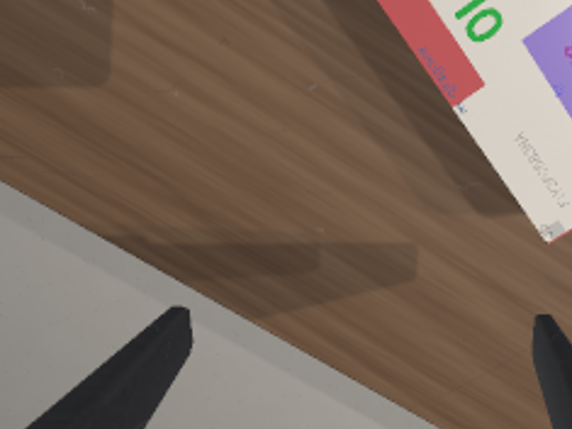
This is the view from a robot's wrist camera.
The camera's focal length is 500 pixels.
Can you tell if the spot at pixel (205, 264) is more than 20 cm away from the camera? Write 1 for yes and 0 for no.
0
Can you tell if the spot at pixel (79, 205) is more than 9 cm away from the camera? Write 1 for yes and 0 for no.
1
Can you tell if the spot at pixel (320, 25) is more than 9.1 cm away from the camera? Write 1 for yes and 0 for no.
1
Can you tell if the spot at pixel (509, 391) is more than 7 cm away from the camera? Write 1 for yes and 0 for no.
1
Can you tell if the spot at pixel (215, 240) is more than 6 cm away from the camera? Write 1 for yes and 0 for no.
1
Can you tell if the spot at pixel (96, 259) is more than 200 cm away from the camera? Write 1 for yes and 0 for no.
0
